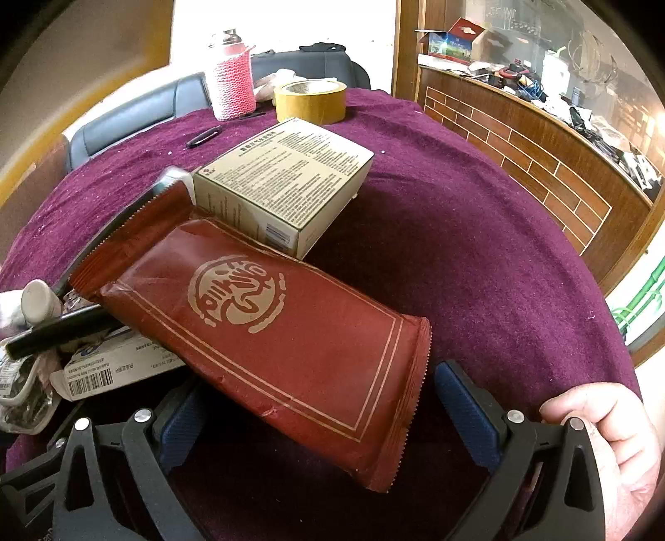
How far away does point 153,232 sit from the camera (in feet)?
0.340

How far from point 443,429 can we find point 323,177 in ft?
0.469

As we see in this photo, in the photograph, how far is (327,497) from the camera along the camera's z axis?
0.254 feet

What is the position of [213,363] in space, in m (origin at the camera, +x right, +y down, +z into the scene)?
(-0.040, 0.027, 0.079)

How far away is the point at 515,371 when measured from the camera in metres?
0.105

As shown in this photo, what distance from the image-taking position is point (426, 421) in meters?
0.096

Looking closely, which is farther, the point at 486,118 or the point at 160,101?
the point at 160,101

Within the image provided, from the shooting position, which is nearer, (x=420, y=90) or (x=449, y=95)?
(x=449, y=95)

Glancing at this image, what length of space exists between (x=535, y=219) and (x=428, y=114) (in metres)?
1.151

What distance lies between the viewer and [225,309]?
91 millimetres

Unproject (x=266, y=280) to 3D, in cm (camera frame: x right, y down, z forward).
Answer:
(-2.6, -0.2, 10.3)

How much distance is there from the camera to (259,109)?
1.237 feet

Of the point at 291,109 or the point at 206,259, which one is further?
the point at 291,109

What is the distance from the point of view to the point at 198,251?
103 millimetres

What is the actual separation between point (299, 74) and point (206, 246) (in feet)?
4.756

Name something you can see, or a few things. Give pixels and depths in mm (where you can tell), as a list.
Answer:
- pink knitted bottle (231, 79): 289 mm
- beige box (287, 178): 128 mm
- small dark pen (204, 135): 286 mm
- red foil packet (270, 333): 91 mm
- brick-patterned wooden counter (540, 166)

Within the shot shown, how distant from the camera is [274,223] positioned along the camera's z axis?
4.68 inches

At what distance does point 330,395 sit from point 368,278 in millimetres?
77
